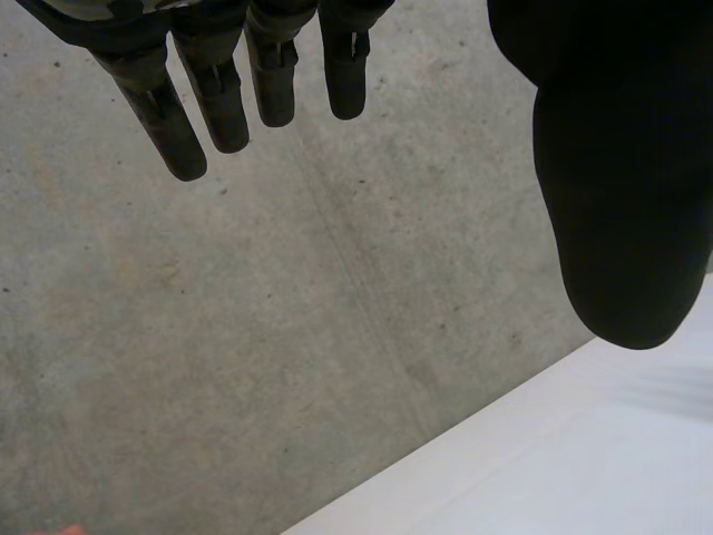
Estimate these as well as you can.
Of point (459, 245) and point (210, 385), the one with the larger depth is point (459, 245).
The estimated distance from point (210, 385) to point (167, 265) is 18.2 cm.
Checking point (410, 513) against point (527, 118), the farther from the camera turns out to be point (527, 118).
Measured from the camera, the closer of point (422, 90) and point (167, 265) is point (167, 265).
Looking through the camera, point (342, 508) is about 61.5 cm away.
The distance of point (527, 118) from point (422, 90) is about 21.4 cm.
